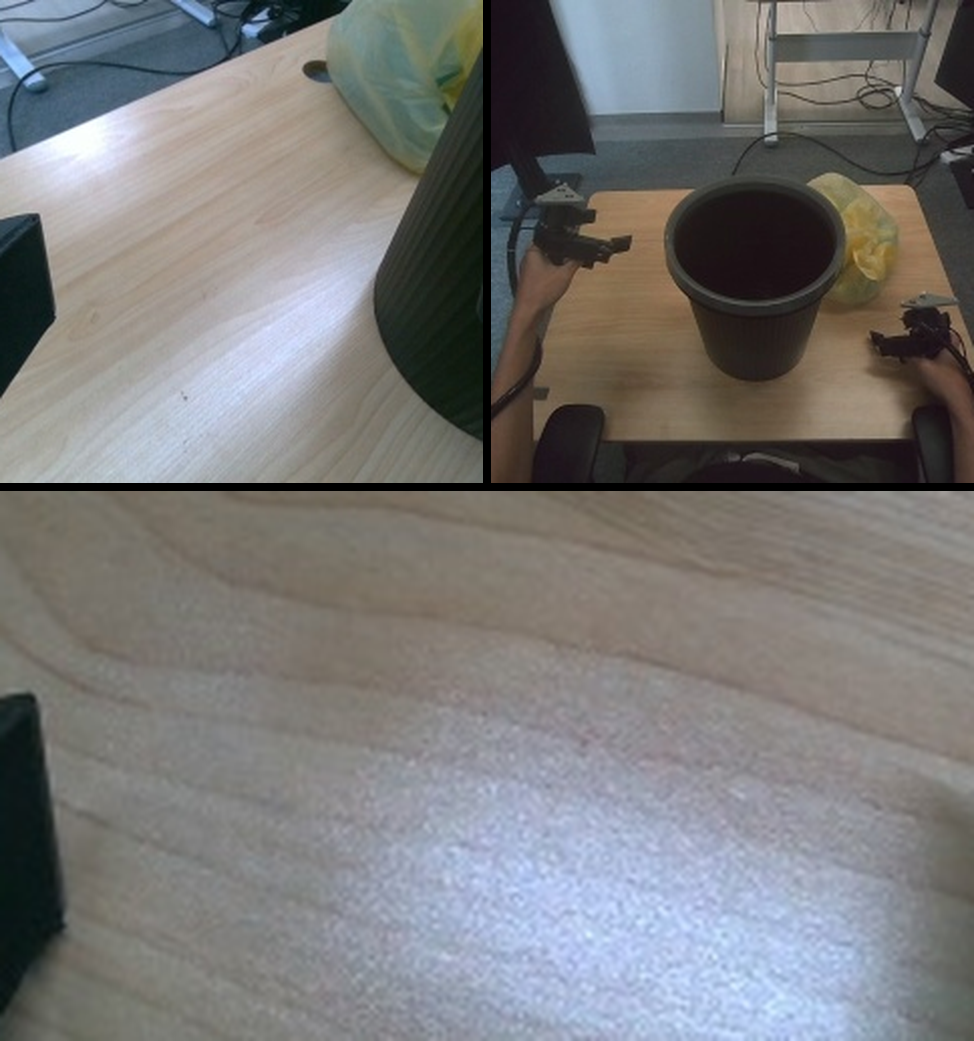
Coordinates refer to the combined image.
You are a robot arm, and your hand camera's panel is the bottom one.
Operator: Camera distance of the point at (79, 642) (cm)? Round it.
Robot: About 11 centimeters from the camera.
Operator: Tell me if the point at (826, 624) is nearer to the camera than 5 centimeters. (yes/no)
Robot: no
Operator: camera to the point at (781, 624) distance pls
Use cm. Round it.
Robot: Around 11 centimeters.
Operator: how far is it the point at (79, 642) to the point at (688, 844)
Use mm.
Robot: I get 70 millimeters.
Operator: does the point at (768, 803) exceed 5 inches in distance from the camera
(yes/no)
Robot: no
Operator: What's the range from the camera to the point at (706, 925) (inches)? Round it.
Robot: 4 inches from the camera.
